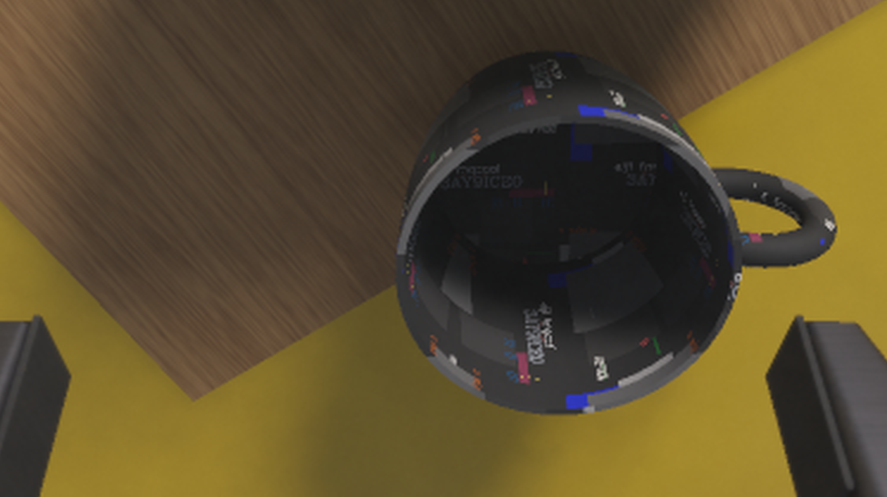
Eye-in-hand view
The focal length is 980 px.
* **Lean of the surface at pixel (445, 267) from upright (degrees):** 7
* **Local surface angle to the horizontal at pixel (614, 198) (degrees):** 0
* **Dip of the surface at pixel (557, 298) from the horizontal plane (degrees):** 82
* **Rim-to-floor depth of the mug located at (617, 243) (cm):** 7.6
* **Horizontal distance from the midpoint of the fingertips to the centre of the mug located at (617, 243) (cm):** 7.4
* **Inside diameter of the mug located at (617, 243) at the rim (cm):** 8.9
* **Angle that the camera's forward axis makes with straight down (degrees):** 28
